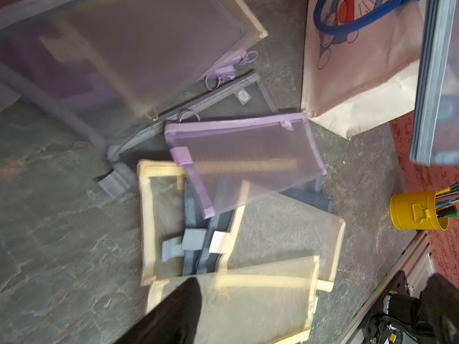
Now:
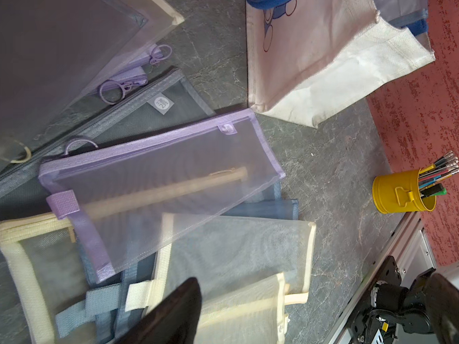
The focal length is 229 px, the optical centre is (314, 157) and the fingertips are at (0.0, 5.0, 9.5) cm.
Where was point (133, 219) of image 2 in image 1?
[222, 179]
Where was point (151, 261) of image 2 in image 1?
[228, 216]
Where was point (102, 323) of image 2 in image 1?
[188, 260]
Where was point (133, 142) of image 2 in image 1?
[223, 122]
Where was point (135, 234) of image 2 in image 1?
[222, 191]
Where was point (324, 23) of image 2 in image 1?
[382, 52]
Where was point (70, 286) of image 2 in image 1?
[171, 223]
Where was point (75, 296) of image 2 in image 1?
[172, 232]
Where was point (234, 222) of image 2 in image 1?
[287, 202]
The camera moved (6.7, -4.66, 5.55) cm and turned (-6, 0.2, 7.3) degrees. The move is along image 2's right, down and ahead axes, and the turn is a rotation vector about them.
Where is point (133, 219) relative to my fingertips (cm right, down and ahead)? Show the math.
In image 1: (222, 179)
Lens distortion: small
With the camera's turn undone = (222, 179) rotated by (6, -0.2, -7.3) degrees = (224, 167)
Shift in x = 224 - 133 = 91 px
Pixels from centre = 224 - 314 = -90 px
Depth = (focal length × move right - pixels from centre × move ahead) / shift = (229 × 6.7 - (-90) × 5.55) / 91 = (1534.3 - (-499.5)) / 91 = 2033.8 / 91 = 22.3 cm
Right of the camera ≈ -17.7 cm
Down from the camera ≈ 5.7 cm
Offset = (right, down, depth) - fingertips = (-17.7, 5.7, 22.3) - (0.0, 5.0, 9.5) = (-17.7, 0.7, 12.8) cm
Between the fingers? no
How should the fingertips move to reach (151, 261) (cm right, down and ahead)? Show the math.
In image 1: (228, 216)
Lens distortion: small
With the camera's turn undone = (228, 216) rotated by (6, -0.2, -7.3) degrees = (236, 201)
Shift in x = 236 - 151 = 85 px
Pixels from centre = 236 - 314 = -78 px
Depth = (focal length × move right - pixels from centre × move ahead) / shift = (229 × 6.7 - (-78) × 5.55) / 85 = (1534.3 - (-432.9)) / 85 = 1967.2 / 85 = 23.1 cm
Right of the camera ≈ -16.6 cm
Down from the camera ≈ 9.8 cm
Offset = (right, down, depth) - fingertips = (-16.6, 9.8, 23.1) - (0.0, 5.0, 9.5) = (-16.6, 4.8, 13.6) cm
Between the fingers? no
